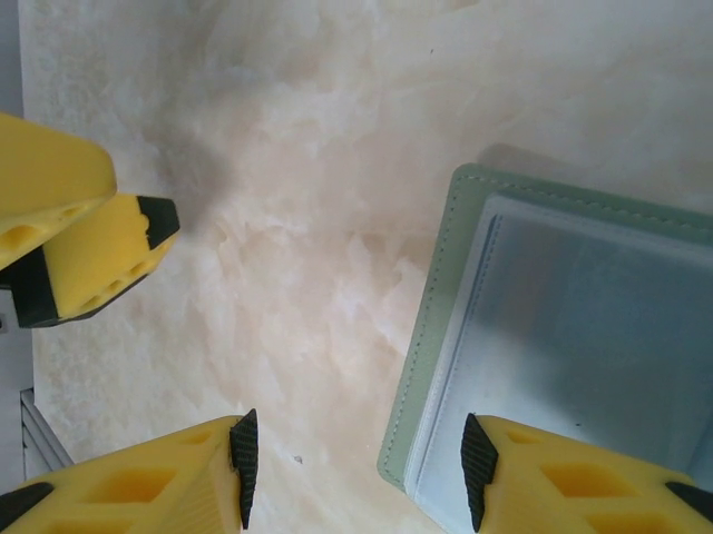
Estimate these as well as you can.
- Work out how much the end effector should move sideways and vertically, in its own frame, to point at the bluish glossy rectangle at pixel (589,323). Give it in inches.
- 2.0 inches to the right, 0.8 inches up
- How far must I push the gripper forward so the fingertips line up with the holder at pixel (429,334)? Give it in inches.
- roughly 1.5 inches
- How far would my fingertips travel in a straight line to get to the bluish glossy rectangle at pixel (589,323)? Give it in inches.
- roughly 2.2 inches
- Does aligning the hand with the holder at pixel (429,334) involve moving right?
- yes
